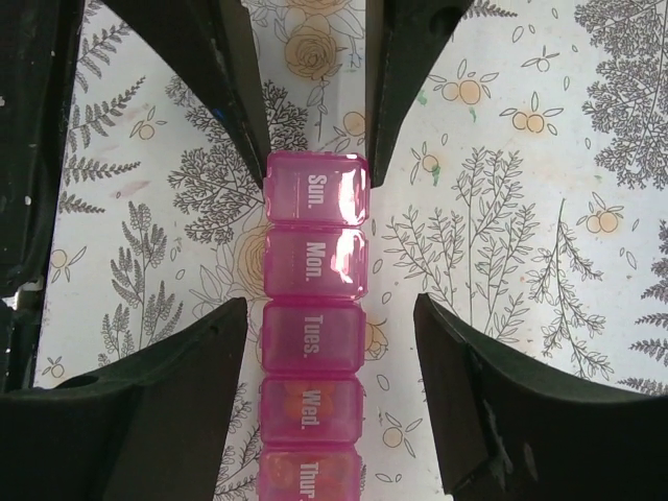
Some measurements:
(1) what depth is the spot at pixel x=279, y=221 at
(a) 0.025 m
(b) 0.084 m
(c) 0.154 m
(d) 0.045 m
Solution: (c)
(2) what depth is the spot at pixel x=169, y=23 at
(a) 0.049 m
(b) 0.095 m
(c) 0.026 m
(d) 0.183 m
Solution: (b)
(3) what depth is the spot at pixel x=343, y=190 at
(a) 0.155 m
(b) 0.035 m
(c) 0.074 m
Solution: (a)
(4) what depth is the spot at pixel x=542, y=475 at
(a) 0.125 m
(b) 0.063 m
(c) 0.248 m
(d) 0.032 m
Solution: (b)
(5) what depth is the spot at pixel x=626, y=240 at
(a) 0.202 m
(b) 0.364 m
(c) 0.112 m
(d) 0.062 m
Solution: (a)
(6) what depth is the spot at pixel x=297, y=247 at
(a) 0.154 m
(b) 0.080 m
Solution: (a)
